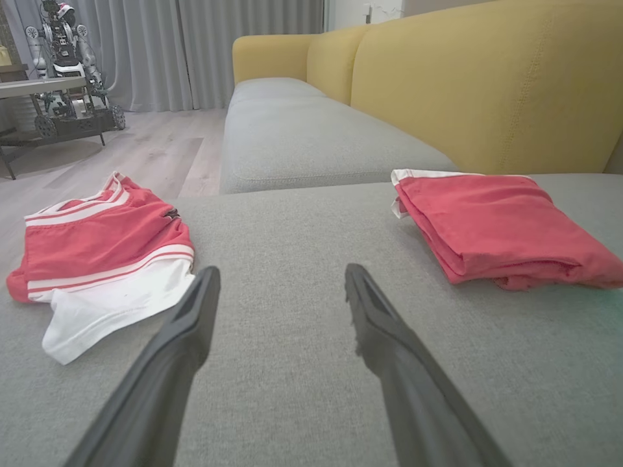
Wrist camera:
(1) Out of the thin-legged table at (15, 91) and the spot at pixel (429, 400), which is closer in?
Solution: The spot at pixel (429, 400).
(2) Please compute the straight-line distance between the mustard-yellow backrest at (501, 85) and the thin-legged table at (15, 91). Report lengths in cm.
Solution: 208.8 centimeters.
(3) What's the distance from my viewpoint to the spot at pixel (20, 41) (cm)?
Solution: 227.5 centimeters.
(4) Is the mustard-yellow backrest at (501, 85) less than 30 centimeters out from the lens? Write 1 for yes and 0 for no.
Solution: 0
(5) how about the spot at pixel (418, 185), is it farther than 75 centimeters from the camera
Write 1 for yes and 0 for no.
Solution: 0
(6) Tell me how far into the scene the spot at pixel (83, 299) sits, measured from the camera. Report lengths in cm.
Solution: 24.8 centimeters.
